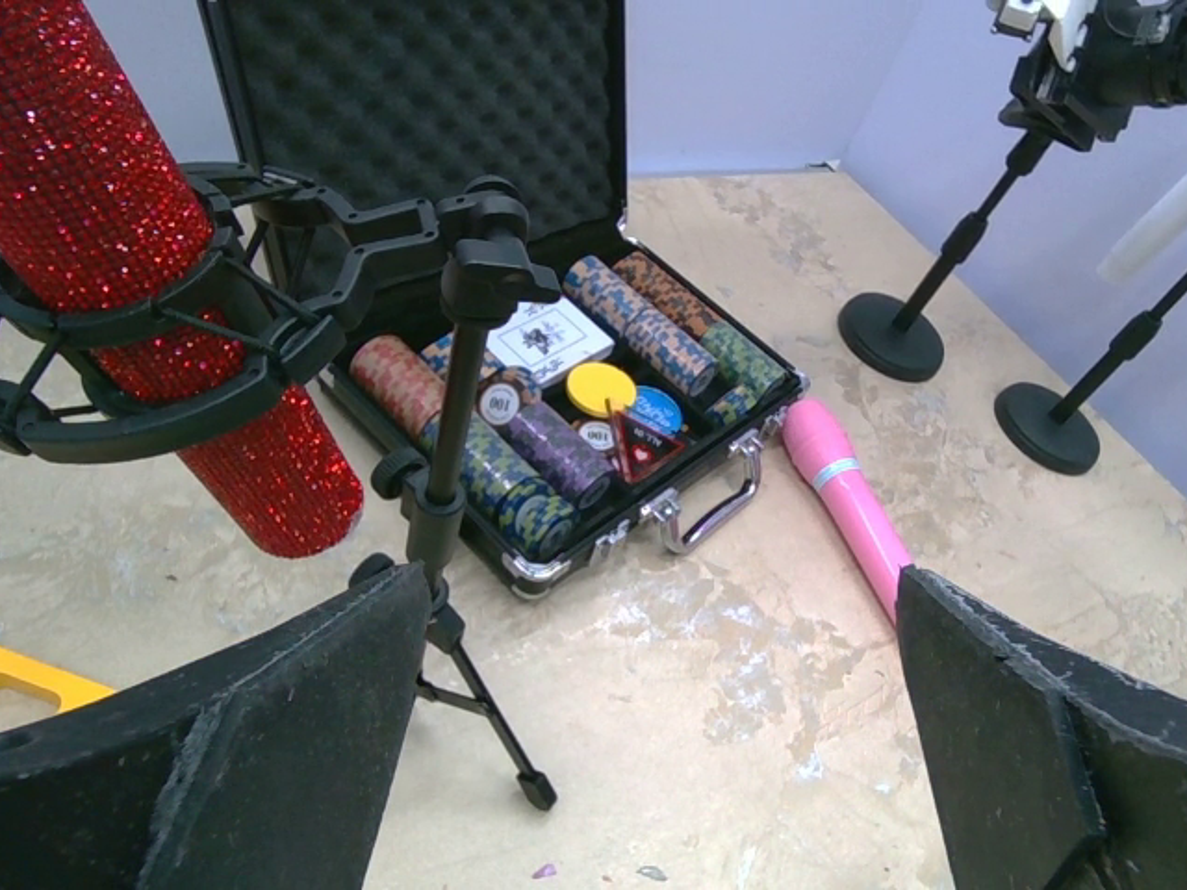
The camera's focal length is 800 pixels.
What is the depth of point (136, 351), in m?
0.178
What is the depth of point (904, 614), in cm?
14.3
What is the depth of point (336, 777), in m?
0.109
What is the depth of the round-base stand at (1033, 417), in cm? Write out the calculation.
Physical span ~ 10.7 cm
Opposite edges: (1001, 391), (1091, 466)
Span in pixels = sqrt((1091 - 1001)**2 + (466 - 391)**2) = 117 px
Depth = focal length * physical span / span in pixels = 800 * 10.7 / 117 = 73.2 cm
